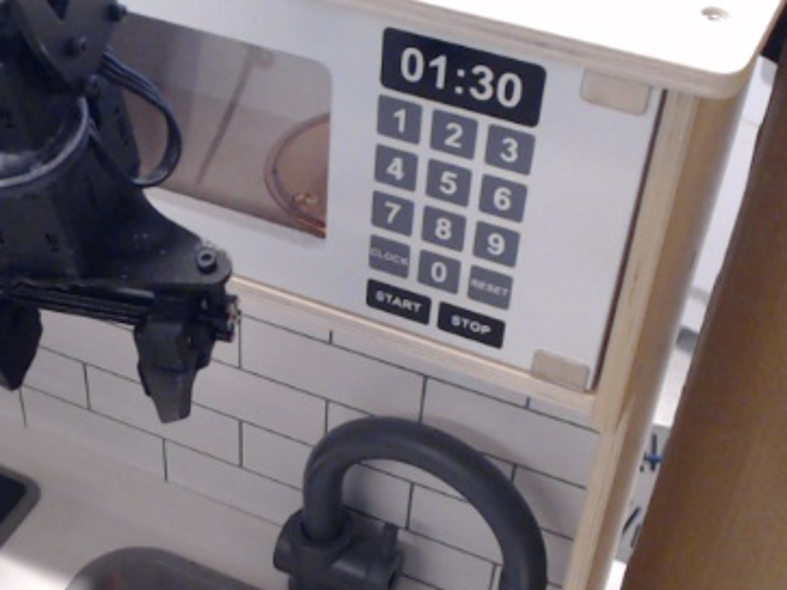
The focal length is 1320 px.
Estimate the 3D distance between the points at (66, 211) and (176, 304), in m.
0.044
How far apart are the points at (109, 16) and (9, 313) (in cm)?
11.4
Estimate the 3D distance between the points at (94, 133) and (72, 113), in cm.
1.6
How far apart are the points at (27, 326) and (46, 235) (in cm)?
8.0
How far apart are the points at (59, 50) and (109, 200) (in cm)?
6.8
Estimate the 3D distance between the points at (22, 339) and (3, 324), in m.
0.016
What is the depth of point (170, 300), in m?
0.367
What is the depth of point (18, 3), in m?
0.280
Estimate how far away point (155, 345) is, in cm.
37.2
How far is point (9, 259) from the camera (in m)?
0.364
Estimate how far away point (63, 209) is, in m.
0.339
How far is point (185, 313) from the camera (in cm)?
36.8
